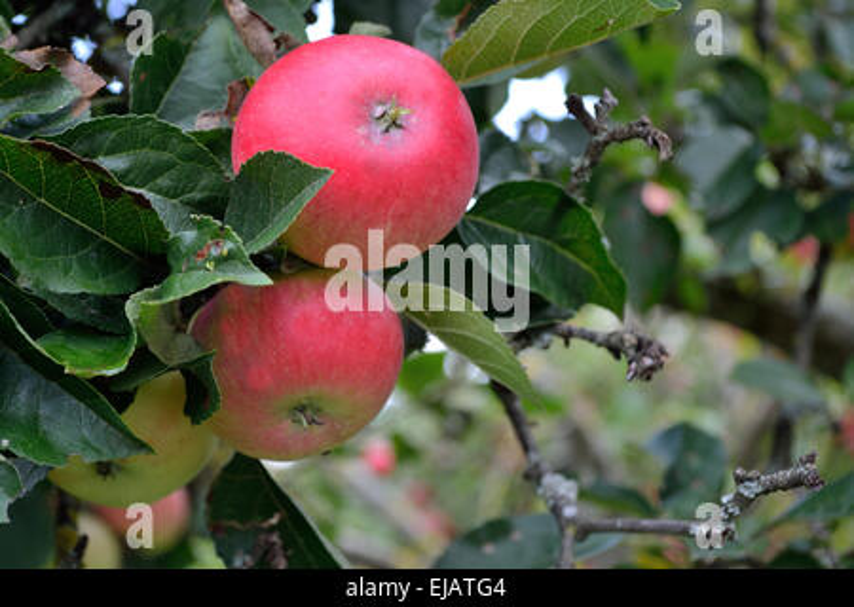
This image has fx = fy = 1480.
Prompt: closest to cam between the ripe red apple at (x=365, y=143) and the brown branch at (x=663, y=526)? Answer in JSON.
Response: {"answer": "ripe red apple"}

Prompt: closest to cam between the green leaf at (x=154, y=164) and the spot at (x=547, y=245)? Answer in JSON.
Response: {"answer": "green leaf at (x=154, y=164)"}

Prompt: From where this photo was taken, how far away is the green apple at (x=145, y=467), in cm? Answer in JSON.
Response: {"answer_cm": 50.8}

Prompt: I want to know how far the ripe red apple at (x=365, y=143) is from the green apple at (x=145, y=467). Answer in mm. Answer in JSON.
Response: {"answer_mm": 149}

